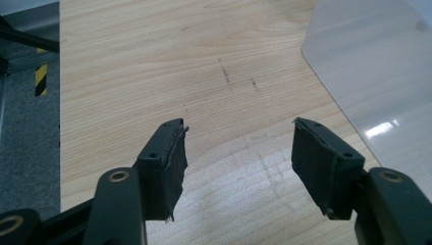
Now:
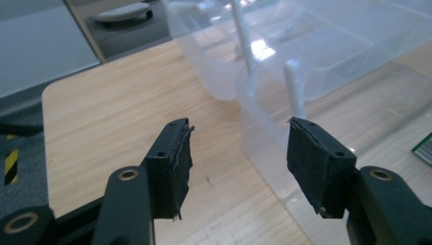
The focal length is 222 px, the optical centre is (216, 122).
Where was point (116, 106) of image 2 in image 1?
out of view
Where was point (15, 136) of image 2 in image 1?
[45, 50]
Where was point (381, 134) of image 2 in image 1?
out of view
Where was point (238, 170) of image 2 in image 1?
[295, 79]
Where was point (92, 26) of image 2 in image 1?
out of view
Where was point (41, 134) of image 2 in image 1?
hidden
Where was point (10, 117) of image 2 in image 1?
[40, 32]
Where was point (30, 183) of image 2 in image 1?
[57, 98]
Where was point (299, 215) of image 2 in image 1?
[374, 141]
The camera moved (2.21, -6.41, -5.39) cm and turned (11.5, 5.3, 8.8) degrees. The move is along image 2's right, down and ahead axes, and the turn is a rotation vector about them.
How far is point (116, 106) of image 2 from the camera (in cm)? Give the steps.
Match in image 1: out of view, so can't triangulate
Depth by eye ≈ 34.0 cm
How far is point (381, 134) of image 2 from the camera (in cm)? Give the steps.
Match in image 1: out of view, so can't triangulate
Depth by eye ≈ 27.7 cm
